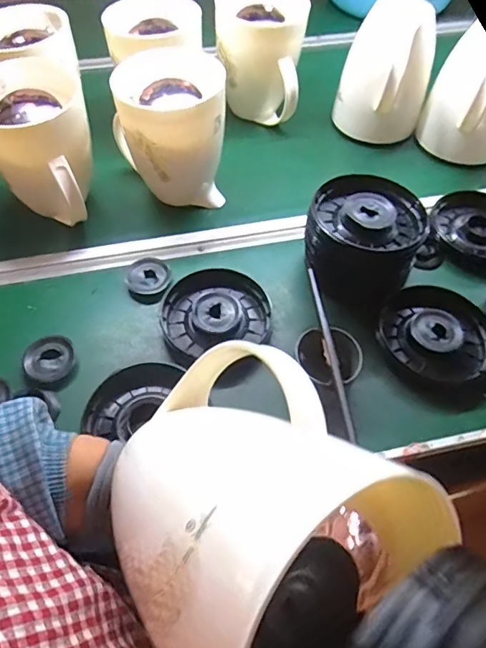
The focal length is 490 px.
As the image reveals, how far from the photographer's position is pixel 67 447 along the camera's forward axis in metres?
0.370

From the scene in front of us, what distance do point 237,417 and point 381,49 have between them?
2.153 ft

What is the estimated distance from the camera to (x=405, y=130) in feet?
2.664

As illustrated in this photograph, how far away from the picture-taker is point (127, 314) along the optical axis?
0.630 metres

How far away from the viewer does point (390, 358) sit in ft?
2.024

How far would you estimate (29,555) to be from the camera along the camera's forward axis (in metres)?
0.268

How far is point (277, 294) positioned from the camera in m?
0.657

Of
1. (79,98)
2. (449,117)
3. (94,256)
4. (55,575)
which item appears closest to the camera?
(55,575)

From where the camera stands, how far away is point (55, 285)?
64.3cm

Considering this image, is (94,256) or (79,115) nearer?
(79,115)

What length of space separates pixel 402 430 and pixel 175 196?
43.5 cm

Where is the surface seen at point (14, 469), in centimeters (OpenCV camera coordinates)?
(-15.7, 9.9, 33.5)

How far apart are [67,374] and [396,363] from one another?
0.399 meters

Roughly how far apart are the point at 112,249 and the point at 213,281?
153 mm

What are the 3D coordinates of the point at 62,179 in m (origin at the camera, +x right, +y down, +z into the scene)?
(-0.233, -0.186, 0.607)

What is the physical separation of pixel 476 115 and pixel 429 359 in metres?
0.376

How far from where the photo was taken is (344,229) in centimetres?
60.8

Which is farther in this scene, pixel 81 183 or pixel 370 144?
pixel 370 144

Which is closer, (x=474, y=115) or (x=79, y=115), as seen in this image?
(x=79, y=115)

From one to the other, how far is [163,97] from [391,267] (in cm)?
37.7

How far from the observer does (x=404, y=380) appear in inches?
23.67

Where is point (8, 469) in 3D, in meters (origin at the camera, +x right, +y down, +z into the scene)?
(-0.161, 0.099, 0.334)

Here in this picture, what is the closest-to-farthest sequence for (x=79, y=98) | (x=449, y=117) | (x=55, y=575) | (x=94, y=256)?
1. (x=55, y=575)
2. (x=79, y=98)
3. (x=94, y=256)
4. (x=449, y=117)
